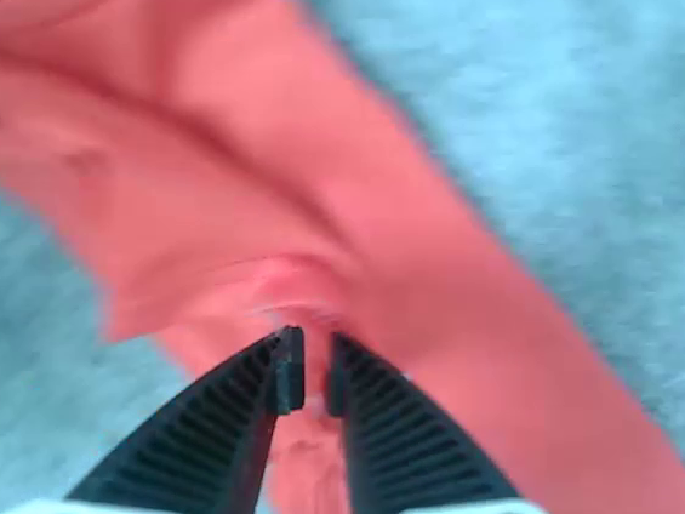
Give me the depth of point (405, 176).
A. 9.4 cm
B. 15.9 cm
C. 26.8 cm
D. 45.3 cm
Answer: B.
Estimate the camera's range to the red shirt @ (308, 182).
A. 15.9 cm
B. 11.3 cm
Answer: A.
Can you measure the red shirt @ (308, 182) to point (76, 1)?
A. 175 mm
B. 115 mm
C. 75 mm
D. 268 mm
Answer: C.
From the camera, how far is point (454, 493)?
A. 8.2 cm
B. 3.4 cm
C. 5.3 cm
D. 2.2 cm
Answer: A.
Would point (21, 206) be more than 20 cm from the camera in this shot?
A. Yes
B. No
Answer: B.
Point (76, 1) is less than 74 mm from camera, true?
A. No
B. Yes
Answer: A.
